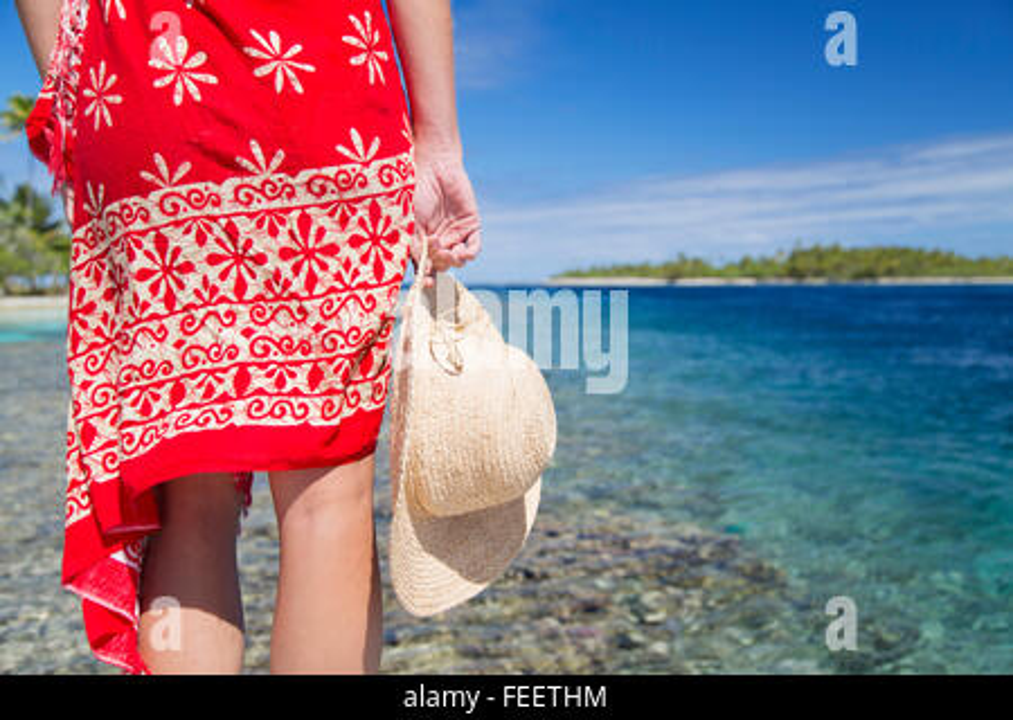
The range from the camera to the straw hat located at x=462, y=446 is 1035 millimeters.
